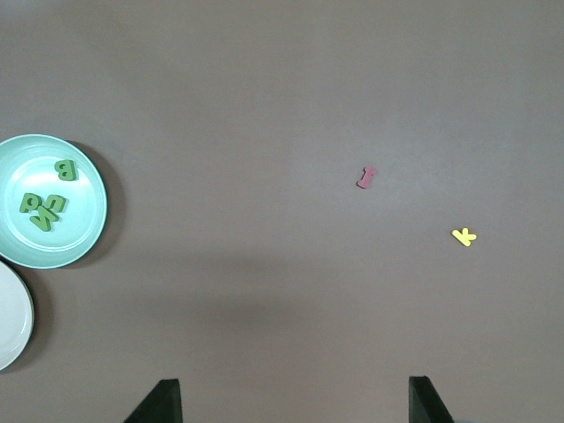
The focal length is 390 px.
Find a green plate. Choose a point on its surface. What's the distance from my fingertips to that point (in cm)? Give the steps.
Where the fingertips would meet: pixel (296, 382), depth: about 16.4 cm
Green plate: pixel (52, 195), depth: about 58.3 cm
Ahead = object depth - fingertip depth = 58.3 - 16.4 = 41.9 cm
Right of the fingertips: about -39.9 cm
Down from the fingertips: about -13.0 cm
Distance = sqrt(ahead^2 + right^2 + down^2) = sqrt(41.9^2 + (-39.9)^2 + (-13.0)^2) = 59.3 cm
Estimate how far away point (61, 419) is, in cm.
62.3
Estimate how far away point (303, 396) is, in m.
0.621
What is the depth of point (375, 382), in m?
0.620
